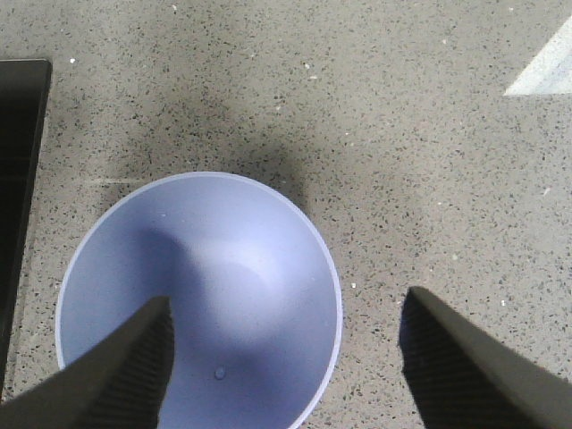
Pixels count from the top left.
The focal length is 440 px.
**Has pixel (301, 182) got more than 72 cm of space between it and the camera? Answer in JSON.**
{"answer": false}

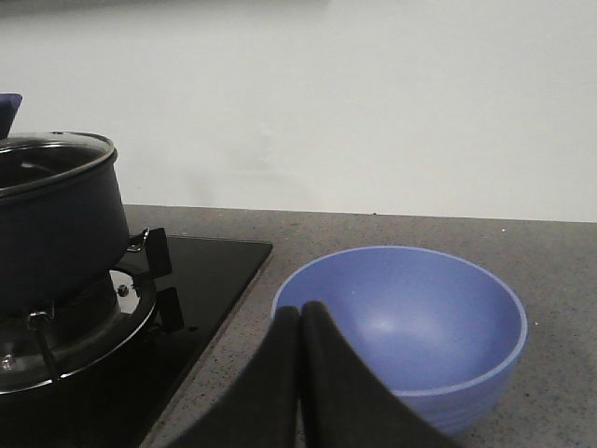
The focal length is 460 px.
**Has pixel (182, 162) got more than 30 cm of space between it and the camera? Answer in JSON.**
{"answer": true}

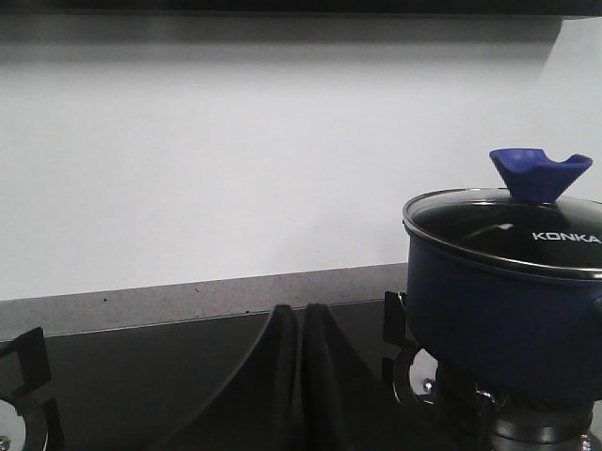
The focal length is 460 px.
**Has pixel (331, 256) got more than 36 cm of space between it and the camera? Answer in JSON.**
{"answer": true}

